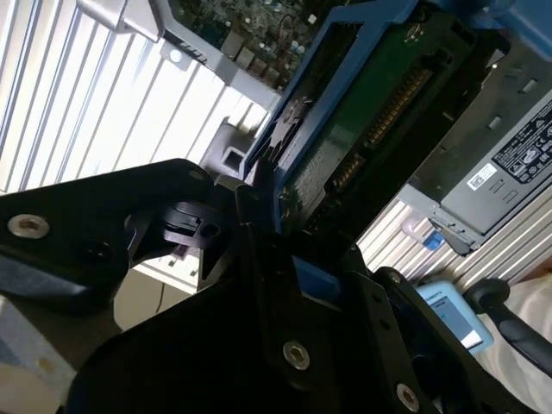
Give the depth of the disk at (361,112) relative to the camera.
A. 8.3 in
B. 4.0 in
B
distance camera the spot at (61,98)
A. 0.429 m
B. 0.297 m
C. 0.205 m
A
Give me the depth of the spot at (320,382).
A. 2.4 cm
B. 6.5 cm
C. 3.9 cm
B
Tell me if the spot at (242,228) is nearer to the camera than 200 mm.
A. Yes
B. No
A
